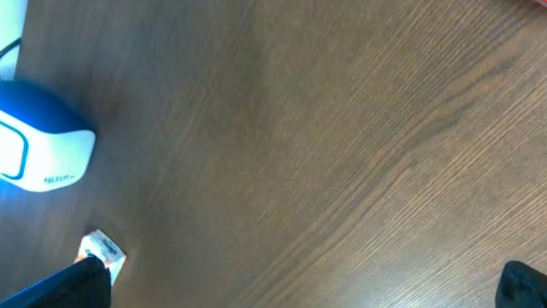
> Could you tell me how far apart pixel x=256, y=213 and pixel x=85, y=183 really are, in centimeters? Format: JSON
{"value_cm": 25}
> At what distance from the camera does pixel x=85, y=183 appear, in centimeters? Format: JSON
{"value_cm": 52}
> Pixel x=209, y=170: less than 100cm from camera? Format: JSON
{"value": true}
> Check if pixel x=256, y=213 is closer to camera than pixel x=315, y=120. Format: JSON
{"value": false}
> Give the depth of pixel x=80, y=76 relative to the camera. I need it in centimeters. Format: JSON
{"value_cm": 46}
